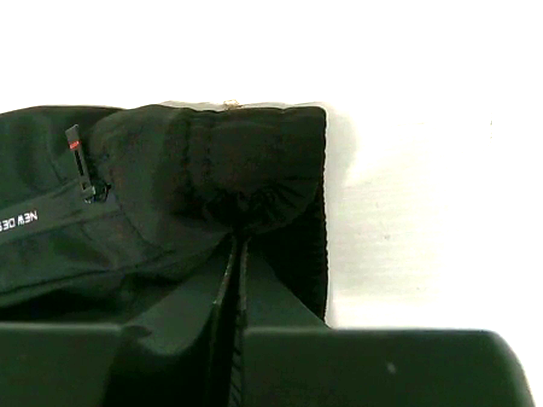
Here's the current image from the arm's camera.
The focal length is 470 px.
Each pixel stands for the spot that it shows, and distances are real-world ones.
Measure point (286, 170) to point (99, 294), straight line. Approximately 10 cm.
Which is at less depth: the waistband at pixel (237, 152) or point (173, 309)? Point (173, 309).
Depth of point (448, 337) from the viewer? Approximately 3 cm.
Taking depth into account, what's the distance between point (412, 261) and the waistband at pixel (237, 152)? Approximately 7 cm.
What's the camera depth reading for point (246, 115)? Approximately 14 cm.
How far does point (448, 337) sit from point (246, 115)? Approximately 11 cm.
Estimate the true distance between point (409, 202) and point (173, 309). Approximately 9 cm.
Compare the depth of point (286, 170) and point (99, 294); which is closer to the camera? Point (286, 170).
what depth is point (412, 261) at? Approximately 15 cm.
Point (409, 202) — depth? Approximately 14 cm.
